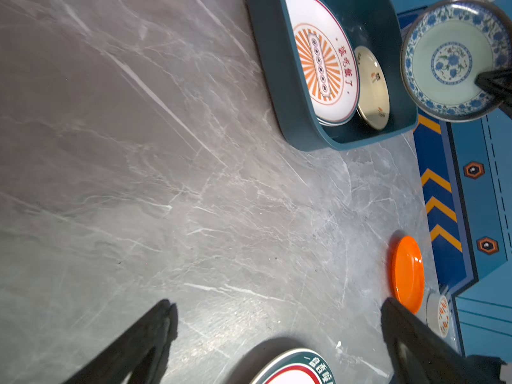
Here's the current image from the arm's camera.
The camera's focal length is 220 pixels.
Given that the blue patterned plate near (462,40) won't move, must the white sunburst plate near (323,44) go left or right to reach it?

Right.

Should the gripper move down or up in the image if it needs to close in on the blue patterned plate near (462,40)?

Up.

